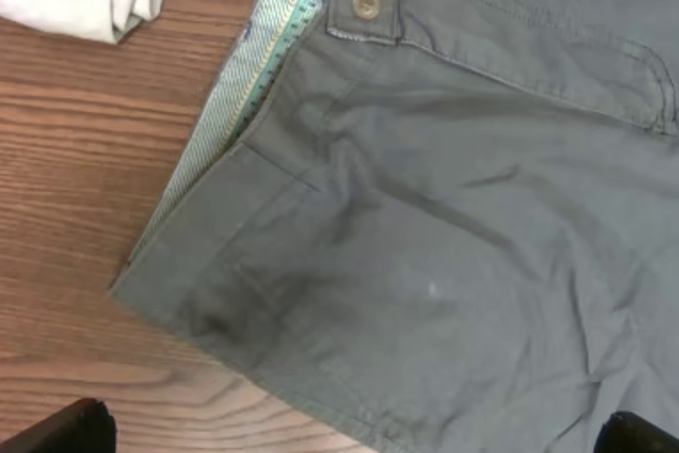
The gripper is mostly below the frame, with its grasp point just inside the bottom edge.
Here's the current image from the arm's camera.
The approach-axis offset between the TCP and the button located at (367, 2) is 27.5 cm.
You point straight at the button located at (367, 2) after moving 0.4 cm to the right and 4.4 cm up.
